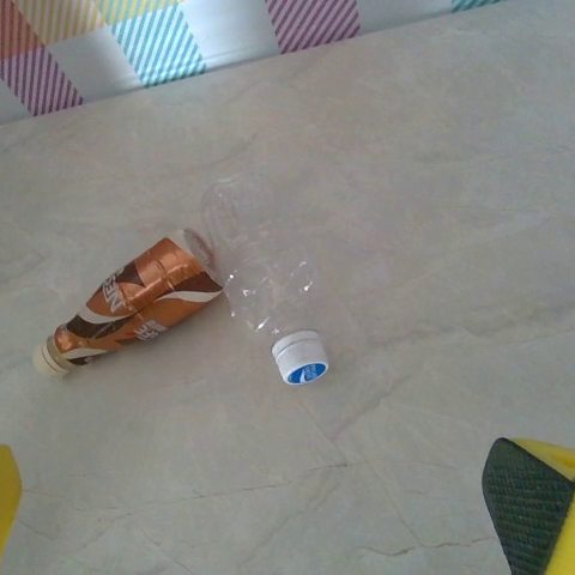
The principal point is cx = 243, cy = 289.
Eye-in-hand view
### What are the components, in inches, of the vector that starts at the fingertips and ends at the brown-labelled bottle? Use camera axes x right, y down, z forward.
(-3.1, -0.9, 9.7)

